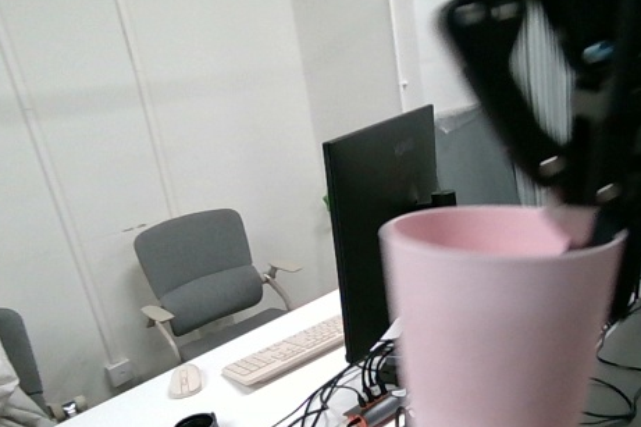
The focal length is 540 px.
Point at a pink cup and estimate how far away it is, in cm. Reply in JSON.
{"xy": [501, 305], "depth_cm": 19.6}
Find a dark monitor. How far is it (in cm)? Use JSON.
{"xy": [380, 166], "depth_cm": 82.7}
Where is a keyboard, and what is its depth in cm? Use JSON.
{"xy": [321, 338], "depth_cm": 119.1}
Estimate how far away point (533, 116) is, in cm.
20.4
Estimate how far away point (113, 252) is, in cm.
210.6
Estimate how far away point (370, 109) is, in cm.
238.2
